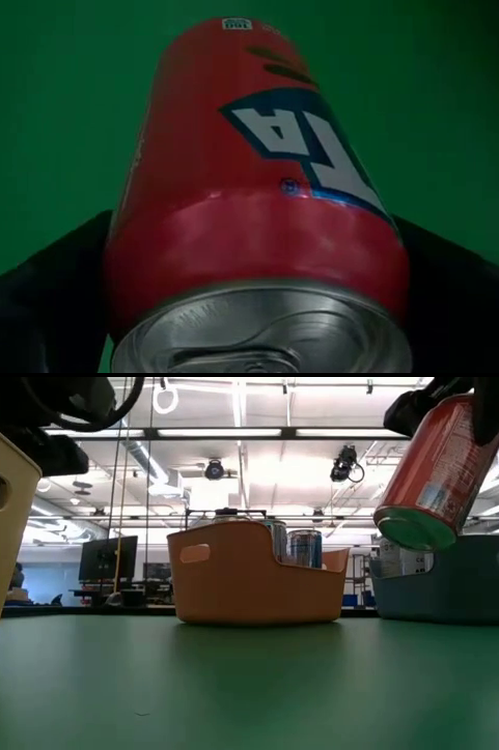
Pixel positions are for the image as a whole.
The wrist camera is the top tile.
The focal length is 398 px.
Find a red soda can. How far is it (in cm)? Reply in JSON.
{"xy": [260, 170], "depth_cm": 7.3}
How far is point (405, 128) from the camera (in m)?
0.252
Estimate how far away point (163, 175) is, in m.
0.080
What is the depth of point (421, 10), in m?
0.245
